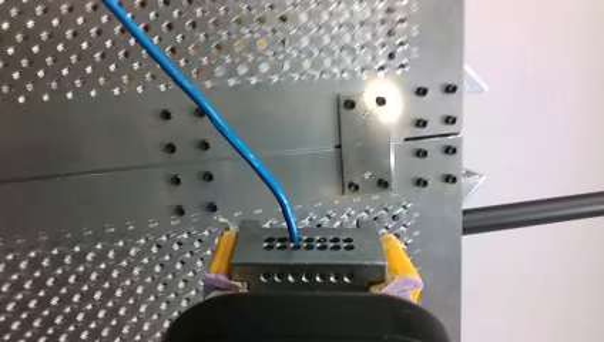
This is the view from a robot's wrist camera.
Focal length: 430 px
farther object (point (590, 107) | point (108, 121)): point (590, 107)
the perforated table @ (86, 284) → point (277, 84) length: 0.265m
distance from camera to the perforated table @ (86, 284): 0.416m
